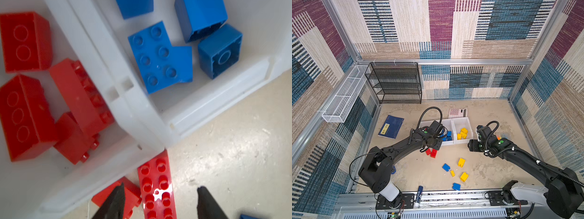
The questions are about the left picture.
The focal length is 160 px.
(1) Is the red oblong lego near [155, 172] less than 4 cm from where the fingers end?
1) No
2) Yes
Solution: 1
